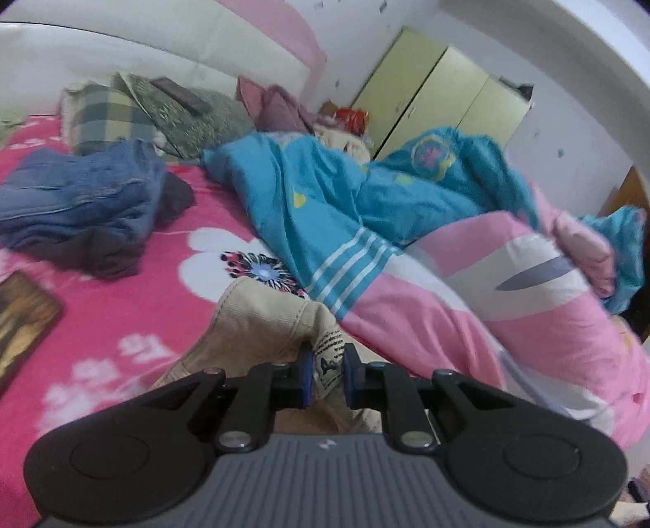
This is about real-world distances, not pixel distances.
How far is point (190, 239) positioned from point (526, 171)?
8.449 feet

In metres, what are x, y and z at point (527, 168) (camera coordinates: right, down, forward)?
(1.655, -0.806, 2.051)

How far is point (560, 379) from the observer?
36.2 cm

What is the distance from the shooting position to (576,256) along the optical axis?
1.658 ft

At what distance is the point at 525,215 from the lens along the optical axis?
0.589 meters

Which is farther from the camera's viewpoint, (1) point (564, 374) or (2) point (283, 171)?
(2) point (283, 171)

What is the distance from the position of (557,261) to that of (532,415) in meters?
0.468

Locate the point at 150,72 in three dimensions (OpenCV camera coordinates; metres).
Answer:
(-0.449, -0.504, 0.590)

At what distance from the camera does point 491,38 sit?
182.1 cm

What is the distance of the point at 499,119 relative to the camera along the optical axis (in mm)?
1693

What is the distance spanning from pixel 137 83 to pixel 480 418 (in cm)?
80.4

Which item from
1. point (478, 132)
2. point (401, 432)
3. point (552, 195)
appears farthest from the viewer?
point (552, 195)

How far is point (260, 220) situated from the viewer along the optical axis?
21.01 inches

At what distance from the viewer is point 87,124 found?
0.406m

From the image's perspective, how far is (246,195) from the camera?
53.6 centimetres

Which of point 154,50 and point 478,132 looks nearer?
point 154,50

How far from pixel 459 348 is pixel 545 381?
0.169m

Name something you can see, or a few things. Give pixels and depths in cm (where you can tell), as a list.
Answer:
- puffy pink-and-white quilt (468,284): 49.7 cm
- crumpled teal duvet (324,189): 65.0 cm
- pink floral bedsheet (130,292): 28.4 cm
- white printed care label (330,358)
- beige garment (258,321): 14.7 cm
